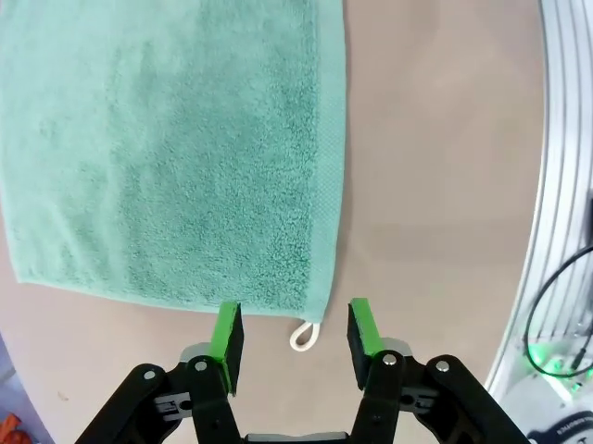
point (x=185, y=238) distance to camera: 246mm
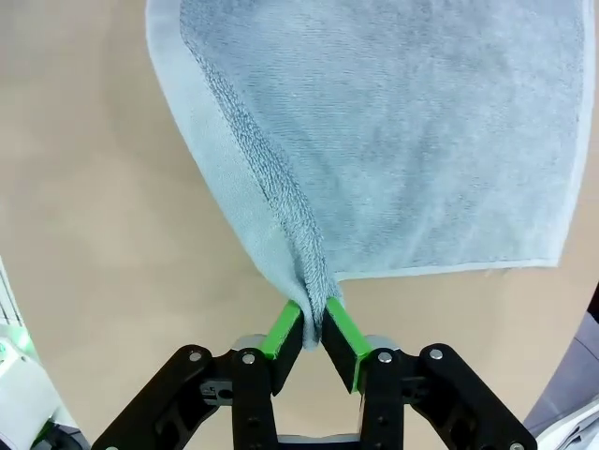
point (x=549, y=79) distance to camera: 190mm
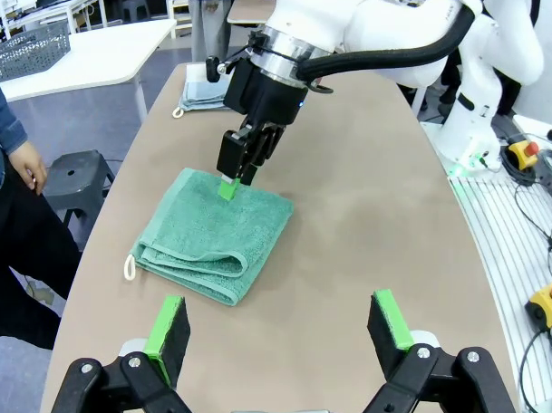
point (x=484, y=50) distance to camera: 593mm
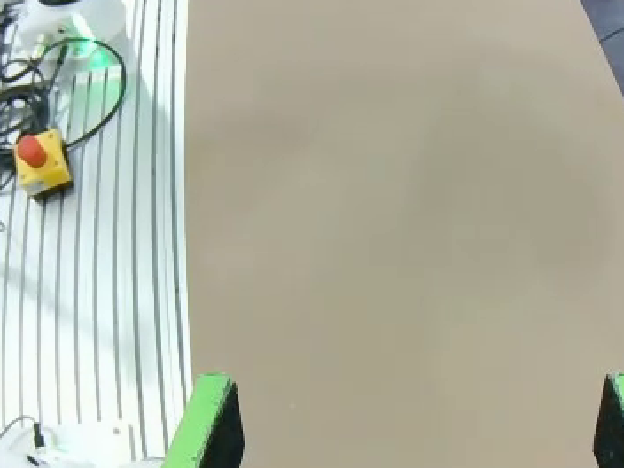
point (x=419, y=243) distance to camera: 730mm
